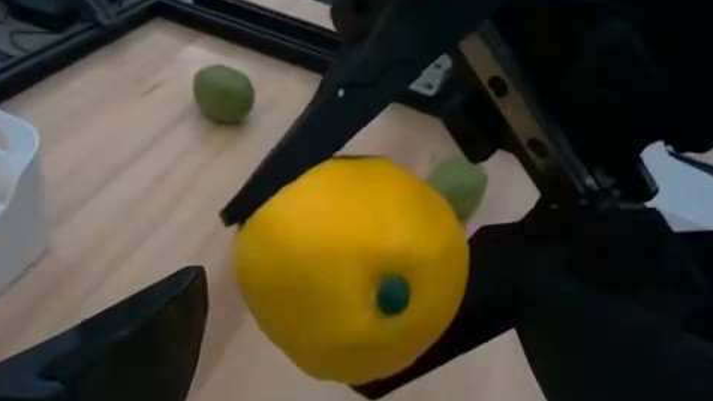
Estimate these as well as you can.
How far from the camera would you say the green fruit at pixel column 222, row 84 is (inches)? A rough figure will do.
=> 16 inches
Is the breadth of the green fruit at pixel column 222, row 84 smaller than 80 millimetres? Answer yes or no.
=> yes
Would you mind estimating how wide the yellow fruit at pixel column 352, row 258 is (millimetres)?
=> 46 millimetres
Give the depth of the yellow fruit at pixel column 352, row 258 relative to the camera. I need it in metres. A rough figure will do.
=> 0.09 metres
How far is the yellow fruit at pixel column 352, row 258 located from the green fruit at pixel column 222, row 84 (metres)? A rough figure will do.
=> 0.35 metres
